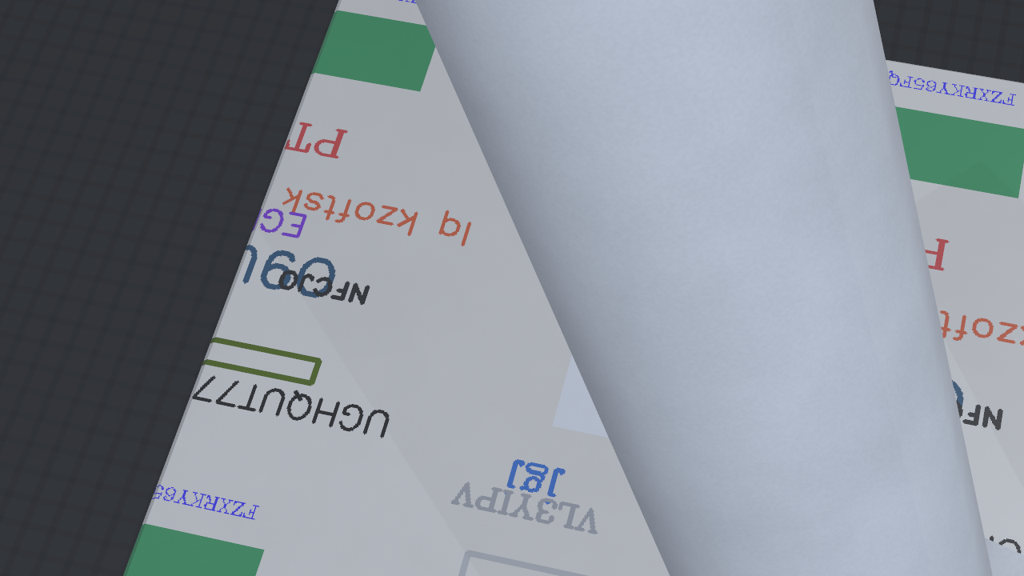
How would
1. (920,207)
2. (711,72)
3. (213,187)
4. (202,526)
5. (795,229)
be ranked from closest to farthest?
(711,72)
(795,229)
(202,526)
(920,207)
(213,187)

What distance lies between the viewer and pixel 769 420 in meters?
0.378

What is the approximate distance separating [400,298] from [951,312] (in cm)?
23.2

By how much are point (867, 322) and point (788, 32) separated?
75 millimetres

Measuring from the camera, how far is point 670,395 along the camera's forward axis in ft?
1.233

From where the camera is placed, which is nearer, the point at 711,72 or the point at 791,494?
the point at 711,72

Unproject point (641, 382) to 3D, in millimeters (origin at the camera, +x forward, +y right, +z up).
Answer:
(376, 23, -17)

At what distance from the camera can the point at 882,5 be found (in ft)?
6.631

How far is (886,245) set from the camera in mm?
366

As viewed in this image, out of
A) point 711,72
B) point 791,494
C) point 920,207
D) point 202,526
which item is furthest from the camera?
point 920,207

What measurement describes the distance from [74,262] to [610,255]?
5.313 ft

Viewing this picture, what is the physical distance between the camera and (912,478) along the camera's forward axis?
0.411m

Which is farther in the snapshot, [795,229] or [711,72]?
[795,229]

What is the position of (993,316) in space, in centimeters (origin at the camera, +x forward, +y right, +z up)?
(86.3, 20.1, -1.2)

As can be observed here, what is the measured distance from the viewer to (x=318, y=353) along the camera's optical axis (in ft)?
2.851

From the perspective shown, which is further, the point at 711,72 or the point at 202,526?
the point at 202,526

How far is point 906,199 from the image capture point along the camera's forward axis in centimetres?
37.7

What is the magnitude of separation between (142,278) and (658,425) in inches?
61.20

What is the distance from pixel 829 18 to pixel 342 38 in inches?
25.64

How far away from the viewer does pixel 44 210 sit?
1941 mm

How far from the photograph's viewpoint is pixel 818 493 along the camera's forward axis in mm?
398

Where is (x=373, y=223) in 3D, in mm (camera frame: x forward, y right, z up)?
(902, -61, 28)

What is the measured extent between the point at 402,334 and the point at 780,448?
0.496 metres
